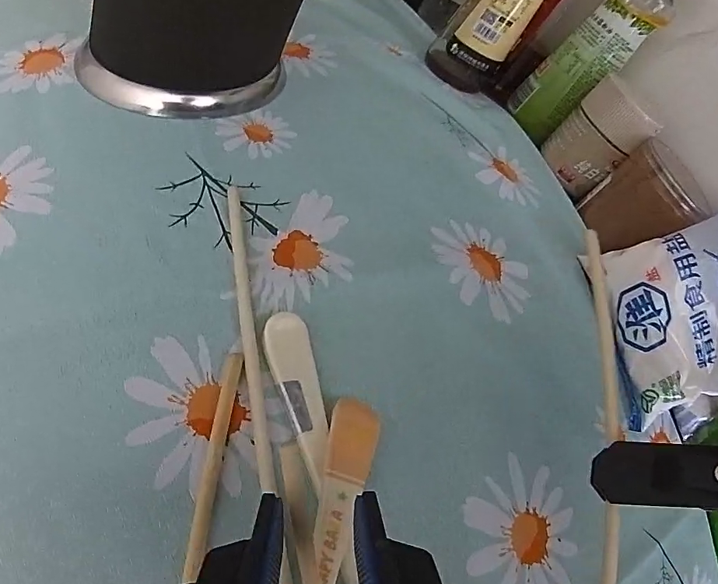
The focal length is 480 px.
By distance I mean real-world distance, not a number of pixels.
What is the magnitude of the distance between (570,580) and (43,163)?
287 mm

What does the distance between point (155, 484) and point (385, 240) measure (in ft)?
0.47

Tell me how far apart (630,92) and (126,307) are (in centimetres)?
32.5

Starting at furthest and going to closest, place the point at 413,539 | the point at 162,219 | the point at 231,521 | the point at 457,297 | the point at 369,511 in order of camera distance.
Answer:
the point at 457,297 → the point at 162,219 → the point at 413,539 → the point at 231,521 → the point at 369,511

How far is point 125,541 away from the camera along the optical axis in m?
0.11

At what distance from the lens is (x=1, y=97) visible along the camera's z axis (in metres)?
0.18

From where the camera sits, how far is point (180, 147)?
20.1 centimetres

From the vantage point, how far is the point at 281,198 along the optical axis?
0.677 ft

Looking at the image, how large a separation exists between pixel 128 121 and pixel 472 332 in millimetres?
186

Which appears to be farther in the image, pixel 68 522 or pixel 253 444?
pixel 253 444

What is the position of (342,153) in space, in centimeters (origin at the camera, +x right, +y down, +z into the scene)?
(-0.7, -7.2, 24.1)

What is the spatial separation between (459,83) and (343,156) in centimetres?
16.6

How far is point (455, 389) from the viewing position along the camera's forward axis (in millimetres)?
190

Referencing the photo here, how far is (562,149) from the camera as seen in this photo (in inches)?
12.28

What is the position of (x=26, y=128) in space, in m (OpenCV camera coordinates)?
(-0.147, -0.084, 0.174)

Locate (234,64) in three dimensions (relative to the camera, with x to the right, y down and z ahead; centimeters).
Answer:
(-5.7, -11.3, 21.1)

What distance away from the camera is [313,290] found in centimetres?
18.6

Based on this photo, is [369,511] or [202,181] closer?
[369,511]

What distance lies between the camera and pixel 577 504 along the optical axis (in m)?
0.19

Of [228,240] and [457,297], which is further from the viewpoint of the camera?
[457,297]

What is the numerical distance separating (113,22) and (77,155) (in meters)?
0.07

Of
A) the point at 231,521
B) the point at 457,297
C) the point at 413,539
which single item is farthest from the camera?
the point at 457,297

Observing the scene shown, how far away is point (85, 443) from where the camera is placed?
0.12 metres
